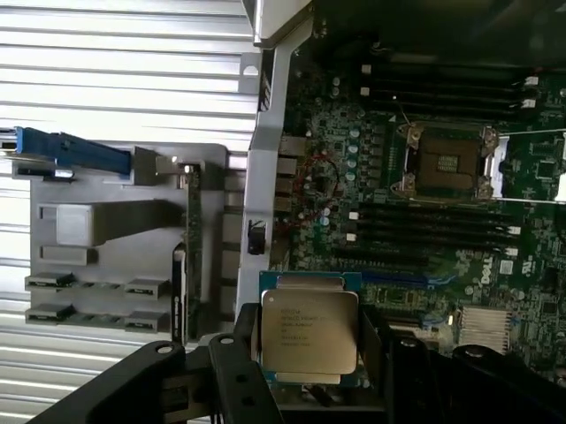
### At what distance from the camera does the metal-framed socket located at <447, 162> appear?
33.5 centimetres

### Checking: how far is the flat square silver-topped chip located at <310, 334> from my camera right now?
14.1 centimetres

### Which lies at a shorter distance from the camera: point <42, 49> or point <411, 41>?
point <411, 41>

